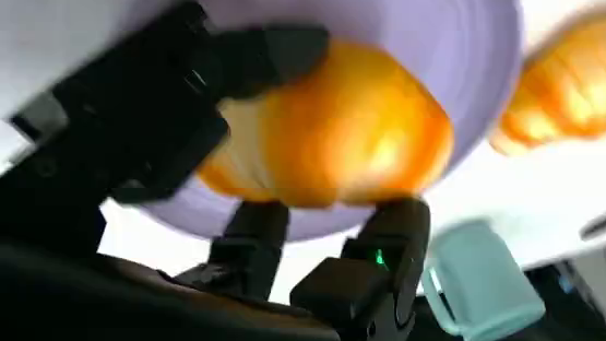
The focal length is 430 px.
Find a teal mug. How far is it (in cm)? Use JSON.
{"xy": [491, 298], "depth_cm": 36.4}
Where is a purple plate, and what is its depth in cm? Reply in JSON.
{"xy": [444, 15], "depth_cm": 19.0}
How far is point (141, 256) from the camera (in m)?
0.278
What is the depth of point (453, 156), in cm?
25.6
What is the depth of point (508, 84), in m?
0.214
